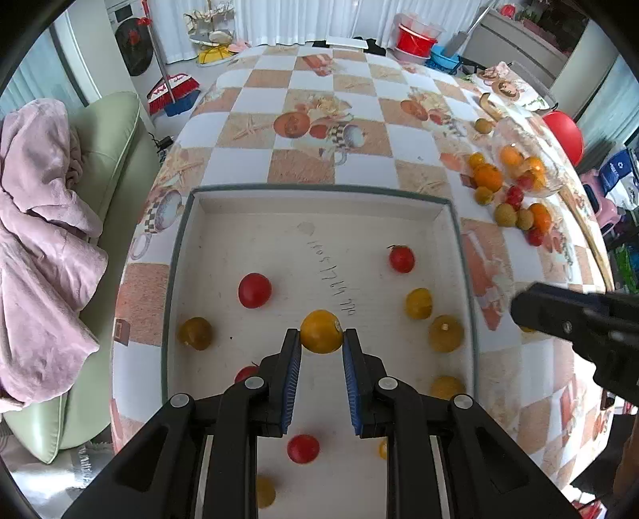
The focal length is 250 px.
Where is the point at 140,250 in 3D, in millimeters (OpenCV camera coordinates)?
(-160, -20, 174)

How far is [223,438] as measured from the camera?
0.050 m

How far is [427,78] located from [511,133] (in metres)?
0.190

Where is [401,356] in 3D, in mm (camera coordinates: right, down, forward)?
(59, 62, 168)

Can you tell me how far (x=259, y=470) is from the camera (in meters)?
0.133

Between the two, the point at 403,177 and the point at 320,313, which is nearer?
the point at 320,313

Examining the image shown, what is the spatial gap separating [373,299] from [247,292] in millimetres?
91

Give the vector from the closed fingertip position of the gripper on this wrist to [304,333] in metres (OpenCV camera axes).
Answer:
(-0.008, -0.006, -0.015)

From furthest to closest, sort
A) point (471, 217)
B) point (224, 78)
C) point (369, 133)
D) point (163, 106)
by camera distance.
1. point (163, 106)
2. point (224, 78)
3. point (369, 133)
4. point (471, 217)

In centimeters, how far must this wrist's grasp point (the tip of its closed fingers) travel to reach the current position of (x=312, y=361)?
4.2

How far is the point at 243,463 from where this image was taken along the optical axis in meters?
0.043

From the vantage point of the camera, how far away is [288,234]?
191 millimetres

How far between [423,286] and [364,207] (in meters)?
0.080

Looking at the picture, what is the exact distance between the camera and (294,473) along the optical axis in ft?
0.441

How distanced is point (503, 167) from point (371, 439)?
1.113 feet

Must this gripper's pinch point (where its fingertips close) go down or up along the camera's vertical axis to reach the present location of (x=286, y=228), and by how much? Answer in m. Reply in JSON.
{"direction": "up", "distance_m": 0.070}

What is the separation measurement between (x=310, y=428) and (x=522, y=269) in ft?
0.860

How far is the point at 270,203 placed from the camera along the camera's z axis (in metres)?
0.185

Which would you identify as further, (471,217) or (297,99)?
(297,99)

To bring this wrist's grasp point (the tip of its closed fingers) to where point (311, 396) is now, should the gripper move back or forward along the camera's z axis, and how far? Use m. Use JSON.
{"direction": "forward", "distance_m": 0.024}

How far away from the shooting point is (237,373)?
14.7cm

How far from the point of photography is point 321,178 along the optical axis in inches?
8.61

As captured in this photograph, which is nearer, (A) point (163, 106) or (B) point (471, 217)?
(B) point (471, 217)

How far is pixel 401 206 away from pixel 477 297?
10.7 centimetres

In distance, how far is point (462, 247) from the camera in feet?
0.554

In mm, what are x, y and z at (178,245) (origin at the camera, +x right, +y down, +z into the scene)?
(-101, -19, 151)

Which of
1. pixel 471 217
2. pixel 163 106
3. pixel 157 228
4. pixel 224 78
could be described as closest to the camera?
pixel 157 228
